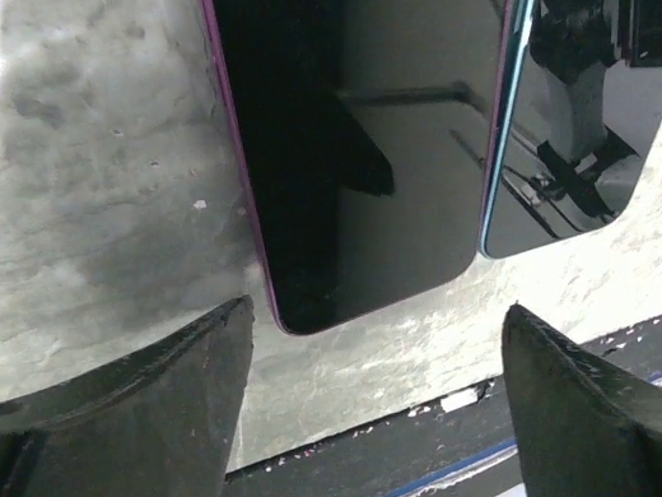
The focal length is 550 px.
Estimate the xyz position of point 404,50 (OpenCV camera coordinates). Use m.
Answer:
(0.017, -0.047, 0.128)

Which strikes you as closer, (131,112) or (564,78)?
(131,112)

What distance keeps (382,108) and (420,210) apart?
3.7 centimetres

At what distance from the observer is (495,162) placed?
0.531ft

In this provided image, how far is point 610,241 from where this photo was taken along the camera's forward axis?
229 mm

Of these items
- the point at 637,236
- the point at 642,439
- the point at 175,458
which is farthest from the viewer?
the point at 637,236

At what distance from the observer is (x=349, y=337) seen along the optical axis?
194 millimetres

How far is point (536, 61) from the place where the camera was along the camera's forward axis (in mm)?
147

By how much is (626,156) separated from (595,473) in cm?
14.4

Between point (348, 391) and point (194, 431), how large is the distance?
0.108m

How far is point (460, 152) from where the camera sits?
154mm

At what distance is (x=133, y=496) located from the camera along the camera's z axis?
3.44 inches

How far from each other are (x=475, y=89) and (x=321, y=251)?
6.1 centimetres

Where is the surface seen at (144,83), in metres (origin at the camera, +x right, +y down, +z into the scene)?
(-0.038, -0.034, 0.119)

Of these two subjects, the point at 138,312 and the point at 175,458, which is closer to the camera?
the point at 175,458

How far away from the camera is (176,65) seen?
0.119m

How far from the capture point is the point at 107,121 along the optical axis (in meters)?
0.121

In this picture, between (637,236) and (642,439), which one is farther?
(637,236)

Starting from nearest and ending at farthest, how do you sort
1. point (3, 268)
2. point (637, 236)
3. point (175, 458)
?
1. point (175, 458)
2. point (3, 268)
3. point (637, 236)

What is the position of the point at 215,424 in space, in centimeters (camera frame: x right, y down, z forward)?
(-2.5, 3.8, 12.3)

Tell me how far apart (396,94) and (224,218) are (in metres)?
0.054

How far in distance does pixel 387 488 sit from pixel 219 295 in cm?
16.2

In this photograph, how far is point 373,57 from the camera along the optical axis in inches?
4.97
